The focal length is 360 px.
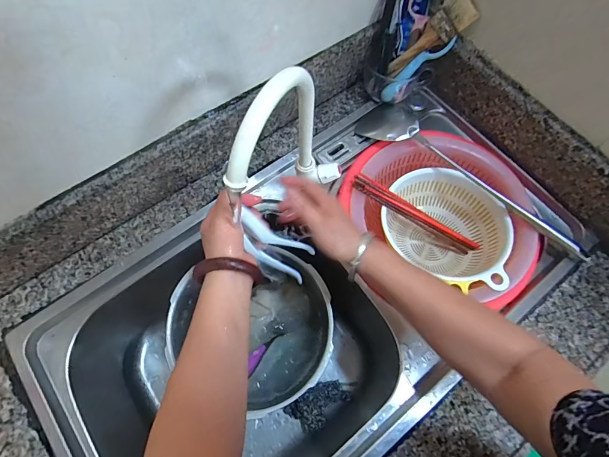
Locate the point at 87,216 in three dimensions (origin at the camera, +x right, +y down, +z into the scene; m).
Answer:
(-0.310, -0.017, 0.507)

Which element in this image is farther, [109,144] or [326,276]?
[326,276]

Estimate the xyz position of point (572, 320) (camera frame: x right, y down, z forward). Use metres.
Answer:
(0.402, 0.138, 0.537)

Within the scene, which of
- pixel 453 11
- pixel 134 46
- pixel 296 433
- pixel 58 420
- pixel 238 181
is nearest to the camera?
pixel 238 181

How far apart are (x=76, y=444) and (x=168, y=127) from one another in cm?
43.4

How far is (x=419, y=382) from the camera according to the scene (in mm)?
494

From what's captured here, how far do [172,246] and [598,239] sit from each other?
0.677 meters

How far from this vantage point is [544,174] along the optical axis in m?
0.596

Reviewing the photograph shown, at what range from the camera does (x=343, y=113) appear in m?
0.674

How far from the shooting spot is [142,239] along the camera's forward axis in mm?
561

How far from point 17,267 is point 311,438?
547 millimetres

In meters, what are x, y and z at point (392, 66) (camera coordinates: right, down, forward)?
(0.157, -0.288, 0.635)

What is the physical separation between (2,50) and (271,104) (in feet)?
0.792

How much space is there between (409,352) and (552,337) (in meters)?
0.214

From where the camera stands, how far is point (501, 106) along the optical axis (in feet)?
1.950

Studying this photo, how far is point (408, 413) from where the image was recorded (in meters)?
0.479

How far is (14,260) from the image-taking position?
480 millimetres

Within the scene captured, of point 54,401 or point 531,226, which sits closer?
point 54,401

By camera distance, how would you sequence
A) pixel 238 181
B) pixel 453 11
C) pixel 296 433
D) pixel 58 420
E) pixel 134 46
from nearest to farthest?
pixel 238 181, pixel 134 46, pixel 58 420, pixel 453 11, pixel 296 433

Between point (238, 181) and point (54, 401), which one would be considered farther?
point (54, 401)

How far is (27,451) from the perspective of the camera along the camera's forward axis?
1.470 ft

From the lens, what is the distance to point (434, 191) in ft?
2.194

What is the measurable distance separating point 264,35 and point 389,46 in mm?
252
